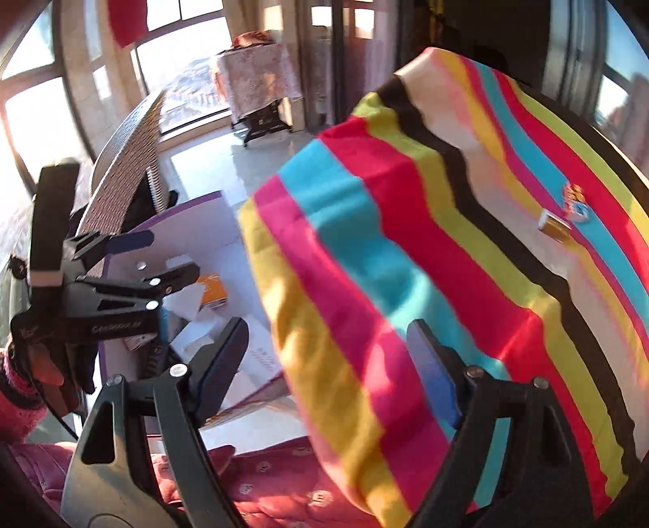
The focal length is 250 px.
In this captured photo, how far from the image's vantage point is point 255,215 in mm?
258

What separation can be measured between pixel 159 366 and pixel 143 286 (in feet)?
0.714

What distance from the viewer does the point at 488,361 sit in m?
0.144

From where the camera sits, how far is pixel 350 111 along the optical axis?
4.221 ft

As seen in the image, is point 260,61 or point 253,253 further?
point 260,61

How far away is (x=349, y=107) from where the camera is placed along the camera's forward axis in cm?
126.9

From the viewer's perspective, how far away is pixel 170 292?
0.145 m

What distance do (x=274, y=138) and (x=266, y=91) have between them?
0.412 m

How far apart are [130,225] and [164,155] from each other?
196.1 centimetres

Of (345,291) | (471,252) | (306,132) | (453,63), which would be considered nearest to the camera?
(345,291)

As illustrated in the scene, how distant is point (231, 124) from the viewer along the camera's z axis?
2032 millimetres

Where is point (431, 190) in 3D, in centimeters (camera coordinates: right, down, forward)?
(11.3, -7.0, 25.2)

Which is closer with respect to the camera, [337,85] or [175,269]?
[175,269]

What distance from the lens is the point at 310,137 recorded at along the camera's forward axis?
5.521 ft

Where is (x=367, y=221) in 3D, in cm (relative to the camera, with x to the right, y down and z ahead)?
(3.6, -3.0, 22.7)

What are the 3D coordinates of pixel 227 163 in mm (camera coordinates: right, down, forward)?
(-698, -627, 1558)

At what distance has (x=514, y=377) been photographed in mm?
130

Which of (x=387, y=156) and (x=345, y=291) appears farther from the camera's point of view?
(x=387, y=156)

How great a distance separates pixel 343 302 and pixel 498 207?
9.70 inches

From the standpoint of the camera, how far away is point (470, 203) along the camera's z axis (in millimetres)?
271

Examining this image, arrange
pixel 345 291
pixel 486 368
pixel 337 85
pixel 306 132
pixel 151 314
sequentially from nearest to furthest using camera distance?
1. pixel 151 314
2. pixel 486 368
3. pixel 345 291
4. pixel 337 85
5. pixel 306 132

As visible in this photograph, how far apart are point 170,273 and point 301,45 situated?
181.8cm

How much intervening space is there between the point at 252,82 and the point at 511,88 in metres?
1.490
